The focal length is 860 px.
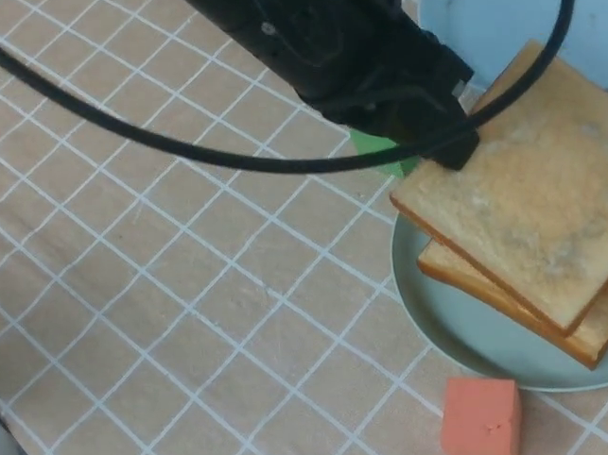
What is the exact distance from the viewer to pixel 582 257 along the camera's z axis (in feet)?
1.40

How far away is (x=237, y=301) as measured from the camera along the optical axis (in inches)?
21.11

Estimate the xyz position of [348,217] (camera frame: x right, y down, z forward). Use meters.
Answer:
(0.028, -0.006, 0.545)

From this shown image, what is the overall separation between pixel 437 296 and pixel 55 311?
0.26m

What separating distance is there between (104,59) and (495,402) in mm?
444

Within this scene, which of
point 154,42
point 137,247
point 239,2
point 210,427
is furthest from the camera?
point 154,42

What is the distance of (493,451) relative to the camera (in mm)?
405

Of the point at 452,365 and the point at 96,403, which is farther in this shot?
the point at 96,403

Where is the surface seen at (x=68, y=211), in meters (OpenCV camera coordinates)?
(-0.168, -0.011, 0.624)

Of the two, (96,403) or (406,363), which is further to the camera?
(96,403)

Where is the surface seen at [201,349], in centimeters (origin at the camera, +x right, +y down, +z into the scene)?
(-6.2, 7.5, 52.5)

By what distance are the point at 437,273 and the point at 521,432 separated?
0.336ft

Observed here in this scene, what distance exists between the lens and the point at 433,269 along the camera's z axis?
48.8 cm

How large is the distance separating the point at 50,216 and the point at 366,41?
32.6 centimetres

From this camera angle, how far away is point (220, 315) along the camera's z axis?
0.53 metres

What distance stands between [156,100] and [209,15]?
289 millimetres

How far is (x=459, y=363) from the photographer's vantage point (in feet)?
1.46

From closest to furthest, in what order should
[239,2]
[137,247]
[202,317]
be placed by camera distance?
[239,2] → [202,317] → [137,247]

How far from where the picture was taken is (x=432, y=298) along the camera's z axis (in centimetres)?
49.1

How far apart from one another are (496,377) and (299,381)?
11.5 cm

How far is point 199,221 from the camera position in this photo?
581 mm

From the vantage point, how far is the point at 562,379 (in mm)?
441

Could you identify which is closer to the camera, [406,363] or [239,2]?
[239,2]
